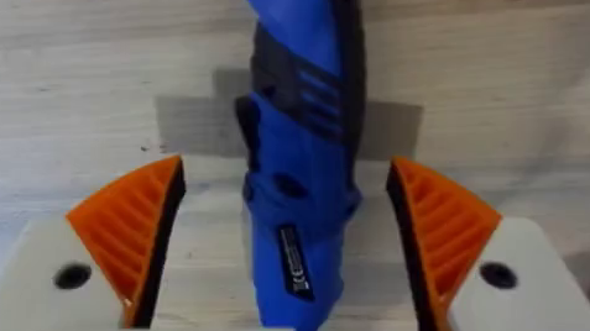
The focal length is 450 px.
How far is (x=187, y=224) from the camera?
266 mm

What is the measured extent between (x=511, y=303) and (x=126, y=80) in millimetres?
185

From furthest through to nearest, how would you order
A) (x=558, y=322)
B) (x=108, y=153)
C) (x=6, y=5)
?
(x=108, y=153) → (x=6, y=5) → (x=558, y=322)

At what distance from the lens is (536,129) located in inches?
8.81

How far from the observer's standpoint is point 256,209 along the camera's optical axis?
21.2 cm

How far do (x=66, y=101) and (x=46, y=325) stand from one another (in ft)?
0.502

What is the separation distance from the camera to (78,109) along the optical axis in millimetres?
225

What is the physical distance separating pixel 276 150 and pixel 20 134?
0.144 meters

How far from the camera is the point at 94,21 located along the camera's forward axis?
0.655 ft

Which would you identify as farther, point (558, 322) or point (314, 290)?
point (314, 290)

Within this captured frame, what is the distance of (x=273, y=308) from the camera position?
0.796 feet

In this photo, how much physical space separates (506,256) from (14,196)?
25.8 cm

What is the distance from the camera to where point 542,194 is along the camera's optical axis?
24.6 centimetres

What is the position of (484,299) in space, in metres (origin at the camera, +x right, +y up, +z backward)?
(0.045, -0.032, -0.110)

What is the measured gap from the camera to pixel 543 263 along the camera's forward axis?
0.120 metres

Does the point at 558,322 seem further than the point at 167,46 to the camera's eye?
No

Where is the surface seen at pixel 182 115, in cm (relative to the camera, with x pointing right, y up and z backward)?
(-5.7, 2.5, -22.5)

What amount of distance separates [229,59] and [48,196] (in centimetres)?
14.0

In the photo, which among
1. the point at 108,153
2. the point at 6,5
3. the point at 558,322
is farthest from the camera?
the point at 108,153

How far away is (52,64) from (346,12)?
14.3 cm

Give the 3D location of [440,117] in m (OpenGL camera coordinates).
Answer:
(0.070, 0.023, -0.222)

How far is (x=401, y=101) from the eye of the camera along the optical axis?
0.218 metres

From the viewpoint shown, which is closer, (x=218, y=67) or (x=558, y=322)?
(x=558, y=322)
